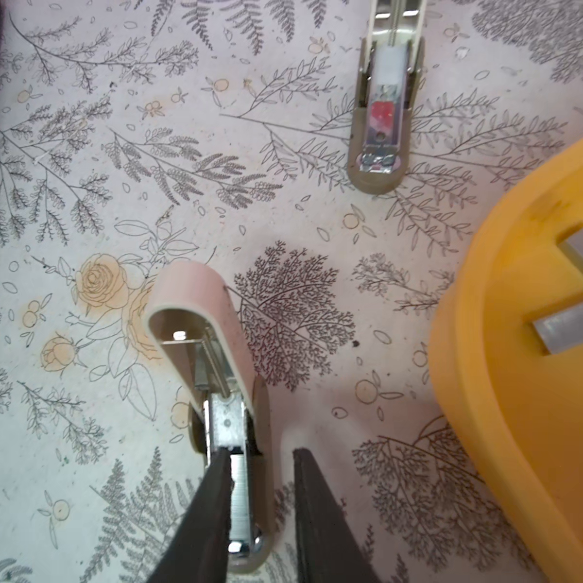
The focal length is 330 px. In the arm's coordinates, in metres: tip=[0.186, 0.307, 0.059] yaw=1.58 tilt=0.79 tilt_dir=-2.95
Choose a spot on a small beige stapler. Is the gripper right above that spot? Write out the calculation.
Small beige stapler: pixel (200, 323)
Where the gripper would land: (274, 450)
Gap right in the image ≈ -0.013 m
Gap up in the image ≈ 0.037 m
Image right, in the arm's axes = (cos(yaw), sin(yaw)) = (cos(1.58), sin(1.58)) = (-0.009, 1.000)
Image up, in the arm's axes = (-sin(yaw), cos(yaw)) = (-1.000, -0.009)
Move = gap right × image right + gap up × image up = -0.013 × (-0.009, 1.000) + 0.037 × (-1.000, -0.009) = (-0.037, -0.013) m
New position = tip + move = (0.186, 0.307) + (-0.037, -0.013) = (0.149, 0.294) m
Length of the move = √((-0.037)² + (-0.013)²) = 0.039 m
Lined up (within 0.02 m)? 0.039 ≥ 0.02, so no
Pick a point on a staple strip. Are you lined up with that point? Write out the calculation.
Staple strip: pixel (243, 497)
Where the gripper would land: (274, 450)
Gap right in the image ≈ -0.010 m
Gap up in the image ≈ -0.013 m
Image right, in the arm's axes = (cos(yaw), sin(yaw)) = (cos(1.58), sin(1.58)) = (-0.009, 1.000)
Image up, in the arm's axes = (-sin(yaw), cos(yaw)) = (-1.000, -0.009)
Move = gap right × image right + gap up × image up = -0.010 × (-0.009, 1.000) + (-0.013) × (-1.000, -0.009) = (0.013, -0.010) m
New position = tip + move = (0.186, 0.307) + (0.013, -0.010) = (0.199, 0.297) m
Length of the move = √(0.013² + (-0.010)²) = 0.016 m
Lined up (within 0.02 m)? 0.016 < 0.02, so yes
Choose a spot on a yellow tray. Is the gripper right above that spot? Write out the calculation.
Yellow tray: pixel (558, 454)
Where the gripper would land: (274, 450)
Gap right in the image ≈ 0.102 m
Gap up in the image ≈ -0.001 m
Image right, in the arm's axes = (cos(yaw), sin(yaw)) = (cos(1.58), sin(1.58)) = (-0.009, 1.000)
Image up, in the arm's axes = (-sin(yaw), cos(yaw)) = (-1.000, -0.009)
Move = gap right × image right + gap up × image up = 0.102 × (-0.009, 1.000) + (-0.001) × (-1.000, -0.009) = (0.000, 0.102) m
New position = tip + move = (0.186, 0.307) + (0.000, 0.102) = (0.186, 0.409) m
Length of the move = √(0.000² + 0.102²) = 0.102 m
Lined up (within 0.02 m)? 0.102 ≥ 0.02, so no
